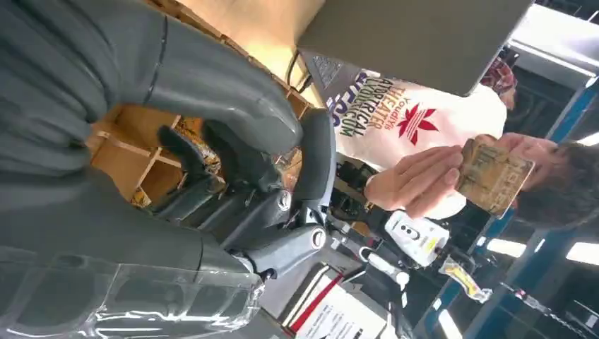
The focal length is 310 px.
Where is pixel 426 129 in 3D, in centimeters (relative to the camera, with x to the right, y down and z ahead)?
(39.7, -13.4, 95.9)

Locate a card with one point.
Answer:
[494, 176]

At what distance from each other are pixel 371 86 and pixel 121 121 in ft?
2.852

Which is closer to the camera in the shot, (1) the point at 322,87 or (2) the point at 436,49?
(2) the point at 436,49

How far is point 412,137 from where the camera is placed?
0.968 m

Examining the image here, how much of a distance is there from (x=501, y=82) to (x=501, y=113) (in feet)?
5.150

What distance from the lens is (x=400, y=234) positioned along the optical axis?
206.0cm

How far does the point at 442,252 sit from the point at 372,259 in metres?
0.468

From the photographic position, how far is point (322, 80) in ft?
1.841

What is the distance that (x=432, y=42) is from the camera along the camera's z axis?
1.076 feet

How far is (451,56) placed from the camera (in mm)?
311

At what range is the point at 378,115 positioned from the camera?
3.192 feet

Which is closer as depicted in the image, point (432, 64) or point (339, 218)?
point (432, 64)

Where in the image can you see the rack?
[131, 149]

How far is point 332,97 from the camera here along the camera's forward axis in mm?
646

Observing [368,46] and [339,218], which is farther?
[339,218]

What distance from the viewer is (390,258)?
2.180m

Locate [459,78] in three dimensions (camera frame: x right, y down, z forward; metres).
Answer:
(0.157, -0.093, 0.301)

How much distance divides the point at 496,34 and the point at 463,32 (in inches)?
1.20
